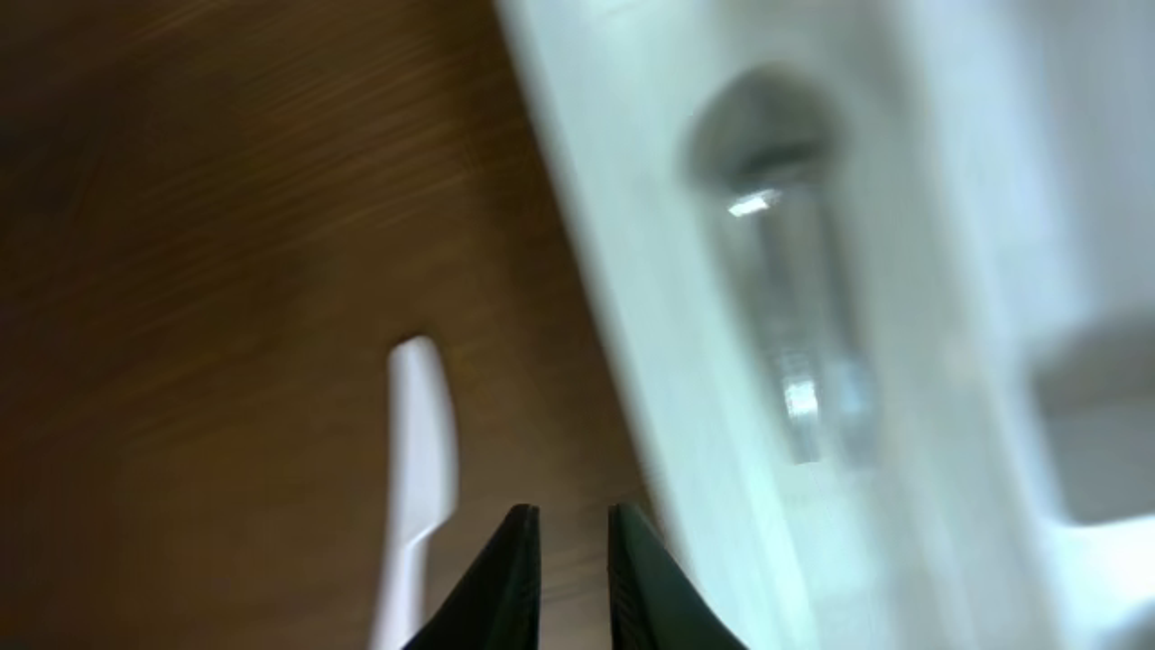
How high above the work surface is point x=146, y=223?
0.000m.

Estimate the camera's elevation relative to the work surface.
0.210m.

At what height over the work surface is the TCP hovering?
0.121m.

